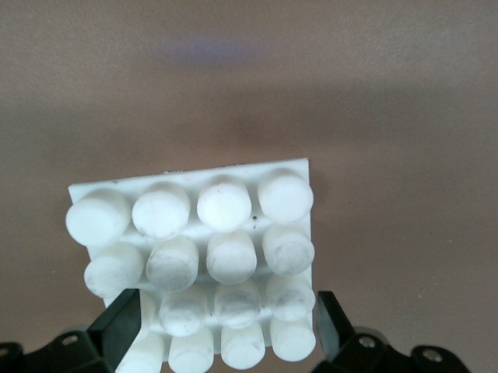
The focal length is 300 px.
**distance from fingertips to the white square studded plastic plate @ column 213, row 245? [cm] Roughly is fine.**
3 centimetres.

